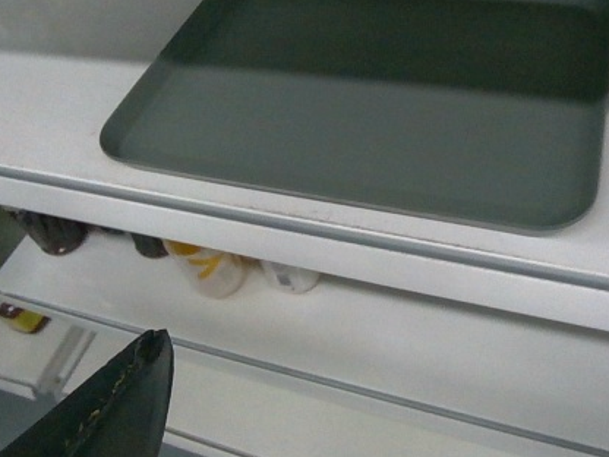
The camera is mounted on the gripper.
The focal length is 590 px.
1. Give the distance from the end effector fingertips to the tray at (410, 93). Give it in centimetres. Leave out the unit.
35.4
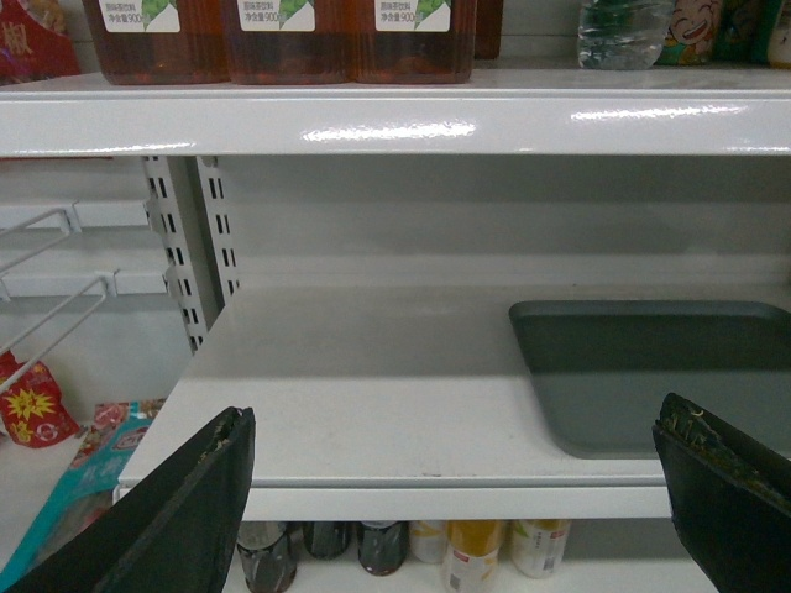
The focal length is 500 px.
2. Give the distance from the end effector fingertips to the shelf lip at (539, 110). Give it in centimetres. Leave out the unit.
20.7
